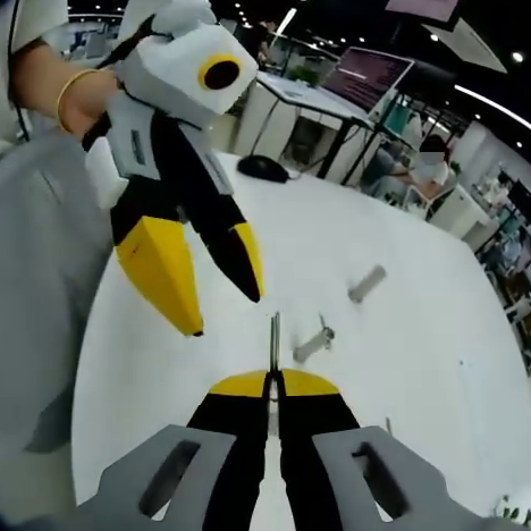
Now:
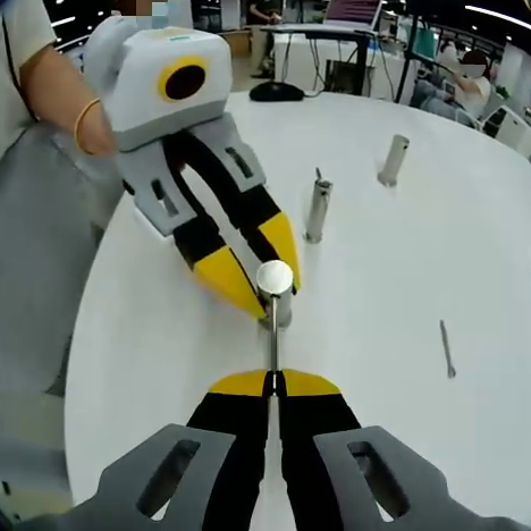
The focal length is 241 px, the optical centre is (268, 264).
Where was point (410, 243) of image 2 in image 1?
[368, 357]
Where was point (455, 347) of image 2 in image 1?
[395, 434]
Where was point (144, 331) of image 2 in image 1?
hidden
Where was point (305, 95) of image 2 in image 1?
[289, 178]
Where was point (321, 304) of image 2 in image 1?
hidden
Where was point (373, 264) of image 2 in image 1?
[342, 379]
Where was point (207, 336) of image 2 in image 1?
hidden
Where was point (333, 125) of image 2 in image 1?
[312, 223]
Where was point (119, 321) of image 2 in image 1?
[126, 425]
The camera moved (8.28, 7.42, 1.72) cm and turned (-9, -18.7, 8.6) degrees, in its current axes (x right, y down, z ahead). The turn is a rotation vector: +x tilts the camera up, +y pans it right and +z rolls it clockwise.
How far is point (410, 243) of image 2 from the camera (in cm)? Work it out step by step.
In image 1: (368, 357)
Lens distortion: too large to triangulate
Depth ≈ 21.2 cm
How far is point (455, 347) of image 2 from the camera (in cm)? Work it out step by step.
In image 1: (395, 434)
Lens distortion: too large to triangulate
Depth ≈ 15.4 cm
